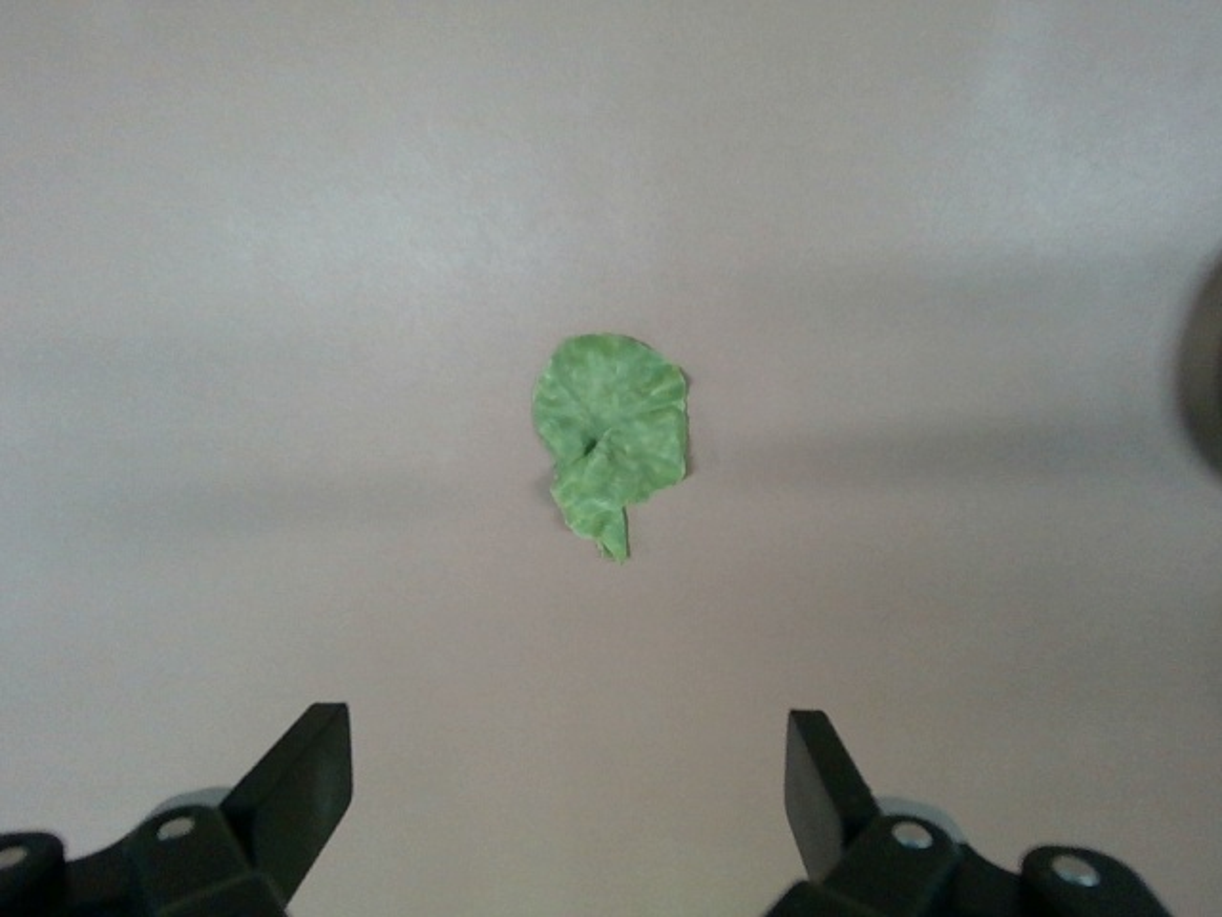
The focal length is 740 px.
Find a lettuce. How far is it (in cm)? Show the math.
Pixel: (611, 436)
Opposite edges: (610, 335), (610, 556)
Size in pixels = 556 - 335 = 221 px
Real size: about 14.5 cm
Depth = focal length * real size / size in pixels = 740 * 14.5 / 221 = 48.6 cm
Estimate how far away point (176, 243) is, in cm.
47.1
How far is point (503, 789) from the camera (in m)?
0.557
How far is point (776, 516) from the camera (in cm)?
48.0
